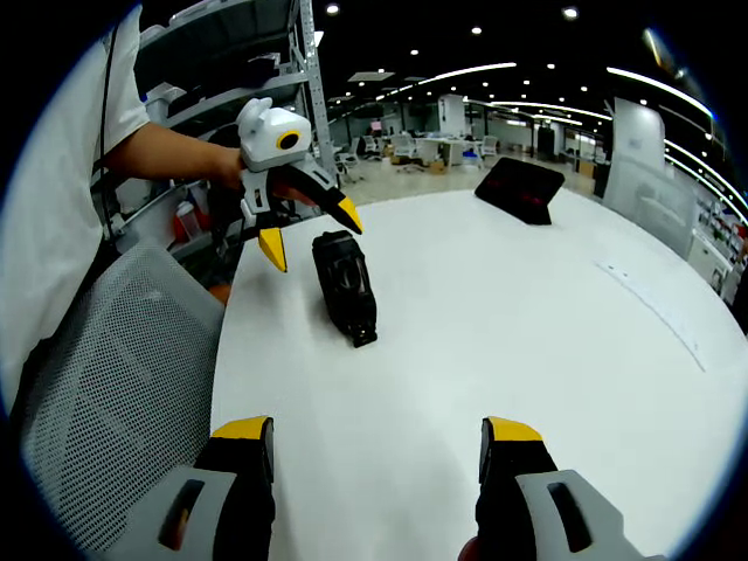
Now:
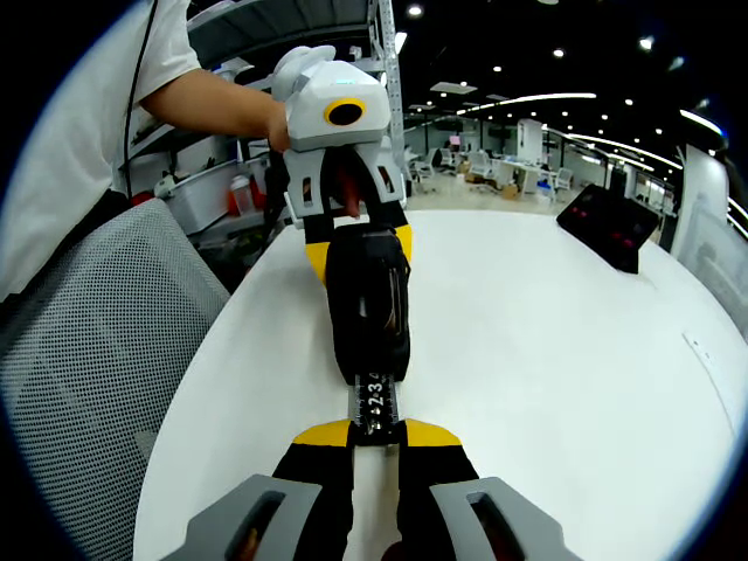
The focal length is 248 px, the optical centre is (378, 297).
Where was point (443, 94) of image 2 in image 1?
[361, 83]
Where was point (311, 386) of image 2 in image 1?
[317, 344]
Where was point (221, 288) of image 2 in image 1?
[216, 302]
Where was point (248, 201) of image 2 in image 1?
[195, 225]
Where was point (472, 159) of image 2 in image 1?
[396, 142]
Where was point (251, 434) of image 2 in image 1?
[289, 384]
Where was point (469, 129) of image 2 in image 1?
[389, 112]
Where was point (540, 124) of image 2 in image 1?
[461, 97]
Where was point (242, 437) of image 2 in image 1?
[283, 389]
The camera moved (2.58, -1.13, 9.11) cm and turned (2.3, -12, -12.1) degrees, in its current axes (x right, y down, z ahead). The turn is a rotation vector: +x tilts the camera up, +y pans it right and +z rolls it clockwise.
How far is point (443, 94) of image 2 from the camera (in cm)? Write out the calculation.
In image 1: (361, 83)
Lens distortion: too large to triangulate
Estimated depth ≈ 415.1 cm
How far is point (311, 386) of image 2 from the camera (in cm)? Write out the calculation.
In image 1: (317, 344)
Lens distortion: small
Corrected for the turn = (317, 344) rotated by (-2.3, 12, 12.1) degrees = (360, 345)
Parallax in x = 360 - 311 = 49 px
Pixels from centre = 360 - 378 = -18 px
Depth = (focal length * move right - pixels from centre * move ahead) / parallax = (248 * 2.58 - (-18) * 9.11) / 49 = (639.84 - (-163.98)) / 49 = 803.82 / 49 = 16.4 cm
